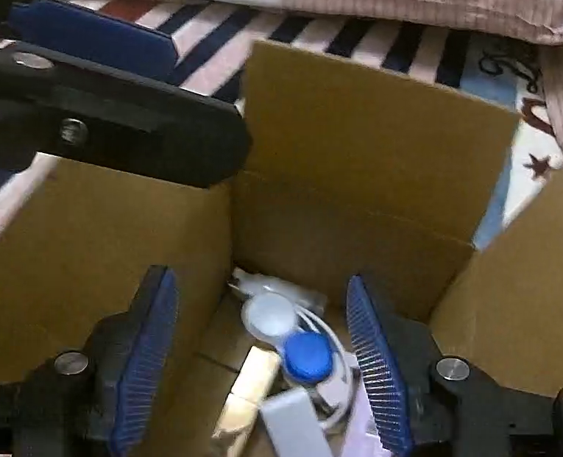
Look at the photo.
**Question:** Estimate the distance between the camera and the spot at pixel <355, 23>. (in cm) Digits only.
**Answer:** 52.8

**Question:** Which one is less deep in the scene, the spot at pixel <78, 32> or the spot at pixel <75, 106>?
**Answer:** spot at pixel <75, 106>

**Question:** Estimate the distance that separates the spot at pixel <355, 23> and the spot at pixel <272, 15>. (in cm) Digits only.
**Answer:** 10.7

